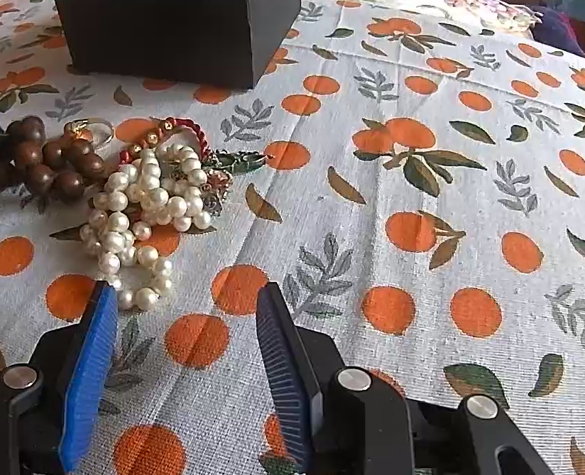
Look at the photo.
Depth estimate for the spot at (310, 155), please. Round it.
0.20 m
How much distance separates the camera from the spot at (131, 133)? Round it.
0.21 m
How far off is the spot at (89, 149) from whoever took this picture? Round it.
0.17 m
